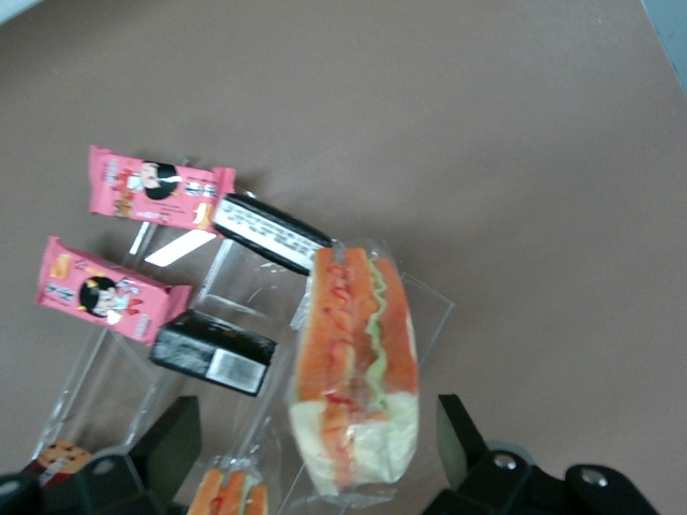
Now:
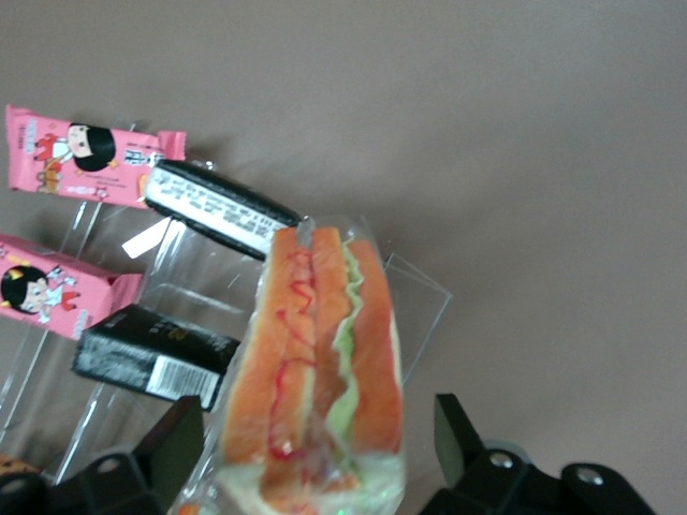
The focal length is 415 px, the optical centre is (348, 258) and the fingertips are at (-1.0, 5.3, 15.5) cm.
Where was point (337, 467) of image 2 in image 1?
[373, 408]
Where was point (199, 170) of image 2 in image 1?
[255, 201]
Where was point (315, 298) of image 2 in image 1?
[350, 299]
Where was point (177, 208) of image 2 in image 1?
[238, 231]
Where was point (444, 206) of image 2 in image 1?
[450, 230]
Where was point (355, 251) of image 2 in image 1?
[379, 266]
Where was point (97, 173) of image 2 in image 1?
[162, 201]
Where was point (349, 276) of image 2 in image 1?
[375, 284]
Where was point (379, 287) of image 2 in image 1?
[398, 292]
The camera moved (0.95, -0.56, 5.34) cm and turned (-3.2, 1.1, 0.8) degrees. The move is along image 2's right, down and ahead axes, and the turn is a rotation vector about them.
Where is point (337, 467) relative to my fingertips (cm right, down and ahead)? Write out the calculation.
In image 1: (373, 408)
Lens distortion: small
Without the rotation = (373, 408) rotated by (3.2, -1.1, -0.8) degrees = (367, 382)
Shift in y = 382 - 467 = -85 px
Pixels from centre = 382 - 258 = 124 px
Depth = (focal length * move down - pixels from centre * move ahead) / shift = (415 * (-0.56) - 124 * 5.34) / (-85) = (-232.4 - 662.16) / (-85) = -894.56 / (-85) = 10.5 cm
Right of the camera = (x - centre x) * depth / focal length = (337 - 348) * 10.5 / 415 = -0.3 cm
Down from the camera = (y - centre y) * depth / focal length = (467 - 258) * 10.5 / 415 = 5.3 cm
Offset = (right, down, depth) - fingertips = (-0.3, 5.3, 10.5) - (-1.0, 5.3, 15.5) = (0.7, 0.0, -5.0) cm
Between the fingers? maybe
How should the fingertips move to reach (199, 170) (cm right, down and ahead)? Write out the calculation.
In image 1: (255, 201)
Lens distortion: small
Without the rotation = (255, 201) rotated by (3.2, -1.1, -0.8) degrees = (245, 178)
Shift in x = 245 - 199 = 46 px
Pixels from centre = 245 - 348 = -103 px
Depth = (focal length * move right - pixels from centre * move ahead) / shift = (415 * 0.95 - (-103) * 5.34) / 46 = (394.25 - (-550.02)) / 46 = 944.27 / 46 = 20.5 cm
Right of the camera = (x - centre x) * depth / focal length = (199 - 348) * 20.5 / 415 = -7.4 cm
Down from the camera = (y - centre y) * depth / focal length = (170 - 258) * 20.5 / 415 = -4.3 cm
Offset = (right, down, depth) - fingertips = (-7.4, -4.3, 20.5) - (-1.0, 5.3, 15.5) = (-6.4, -9.6, 5.0) cm
Between the fingers? no
